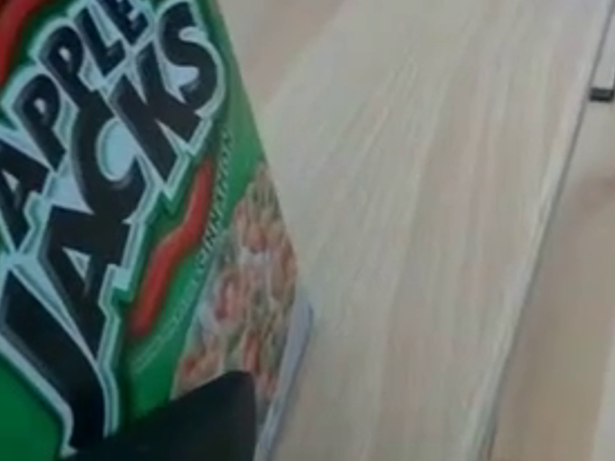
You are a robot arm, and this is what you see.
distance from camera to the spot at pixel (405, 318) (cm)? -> That's 15.4 cm.
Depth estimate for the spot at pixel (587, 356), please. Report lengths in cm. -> Maybe 31.1 cm.
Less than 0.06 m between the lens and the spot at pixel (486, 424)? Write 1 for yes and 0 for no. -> 0
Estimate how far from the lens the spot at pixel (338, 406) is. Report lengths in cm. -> It's 14.1 cm away.
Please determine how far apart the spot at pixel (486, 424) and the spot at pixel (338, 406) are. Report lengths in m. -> They're about 0.029 m apart.
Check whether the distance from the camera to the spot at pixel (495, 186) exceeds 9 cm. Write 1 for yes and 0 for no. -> 1
